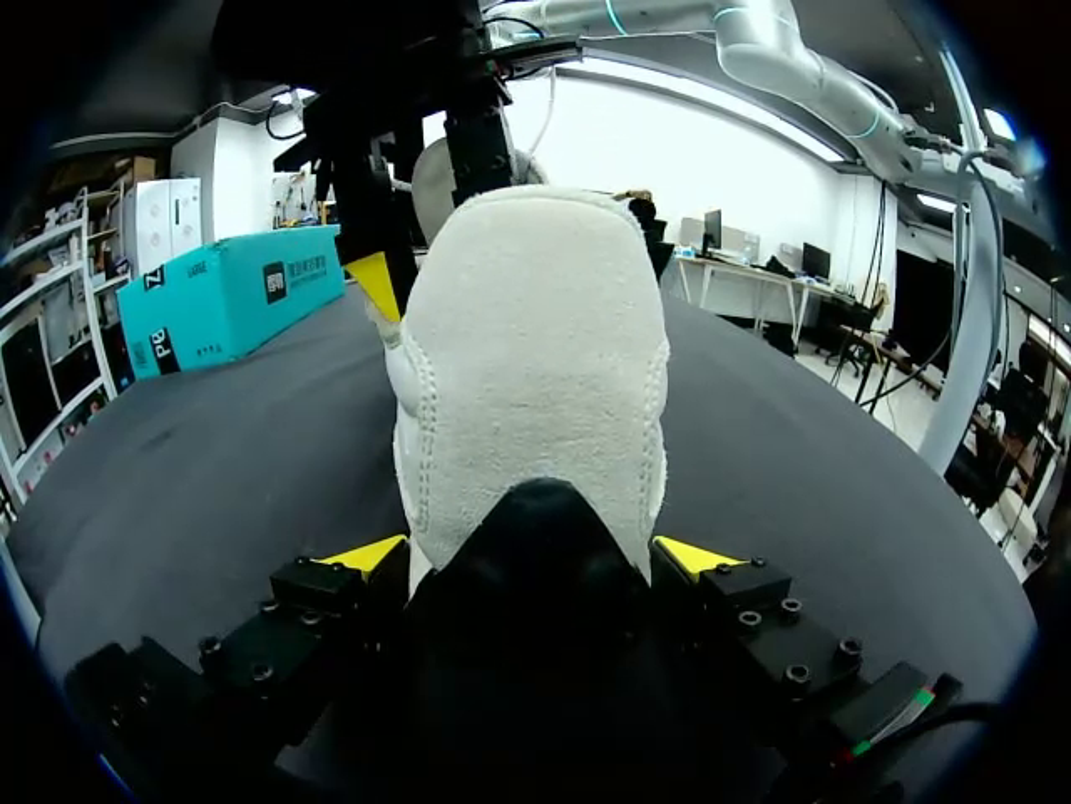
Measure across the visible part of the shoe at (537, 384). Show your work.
Real span ≈ 6.1 cm
Opposite edges: (395, 394), (667, 375)
Span in pixels = sqrt((667 - 395)^2 + (394 - 375)^2) = 273 px
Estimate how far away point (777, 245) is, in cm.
303.5
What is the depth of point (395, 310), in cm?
12.7
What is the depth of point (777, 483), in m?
0.16
